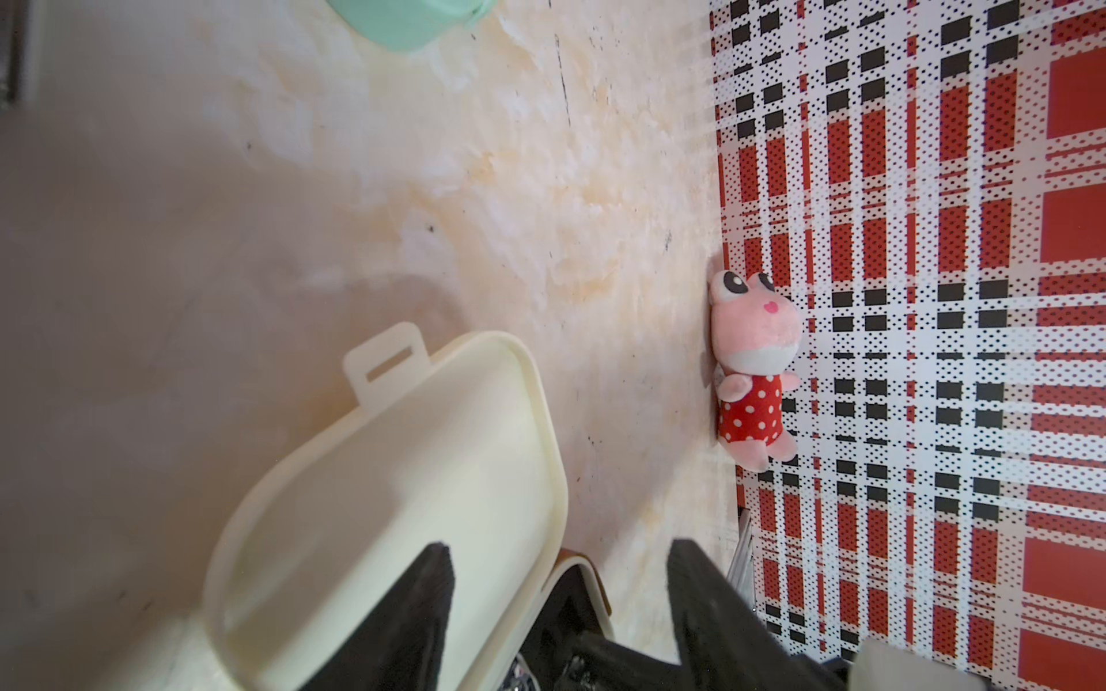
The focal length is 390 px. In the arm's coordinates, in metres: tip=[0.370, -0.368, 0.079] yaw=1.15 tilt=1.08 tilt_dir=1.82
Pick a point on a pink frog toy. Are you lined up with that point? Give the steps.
Pink frog toy: pixel (754, 318)
Where the gripper would land, going straight down: (409, 516)
Error right in the picture ~ 0.359 m
Error up in the picture ~ 0.105 m
Picture right, in the arm's axes = (cos(yaw), sin(yaw)) = (cos(1.15), sin(1.15)) = (0.408, 0.913)
Picture up, in the arm's axes = (-sin(yaw), cos(yaw)) = (-0.913, 0.408)
Move = error right * picture right + error up * picture up = 0.359 * (0.408, 0.913) + 0.105 * (-0.913, 0.408) = (0.051, 0.371) m
Target = tip + move = (0.370, -0.368) + (0.051, 0.371) = (0.421, 0.003) m
Distance to move = sqrt(0.051**2 + 0.371**2) = 0.374 m
Lined up (within 0.02 m)? 0.374 >= 0.02, so no
